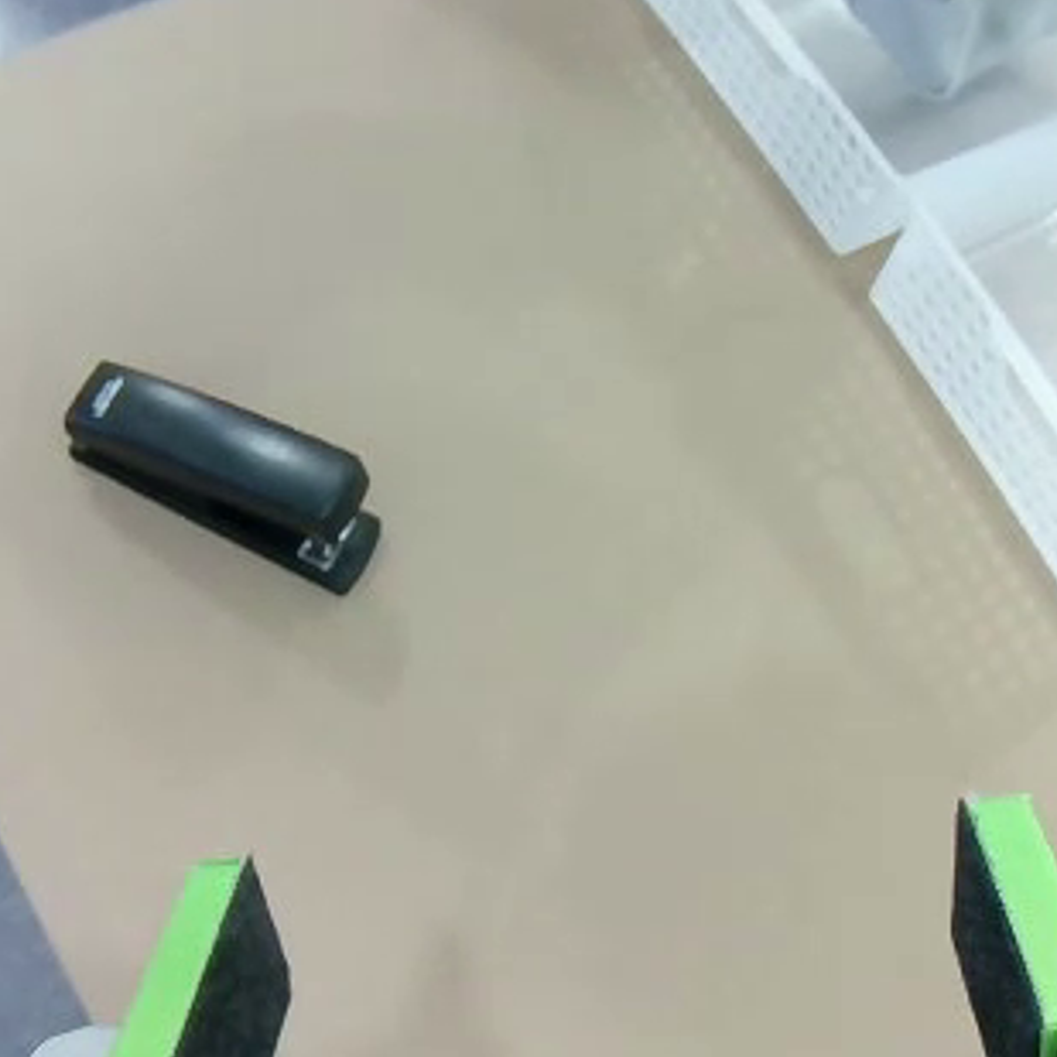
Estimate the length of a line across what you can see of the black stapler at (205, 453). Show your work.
Physical size ≈ 12.3 cm
Opposite edges: (79, 390), (378, 540)
Apparent size = √((378 - 79)² + (540 - 390)²) = 335 px
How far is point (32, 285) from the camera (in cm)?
47.7
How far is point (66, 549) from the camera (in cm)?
44.3
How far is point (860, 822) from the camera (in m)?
0.457
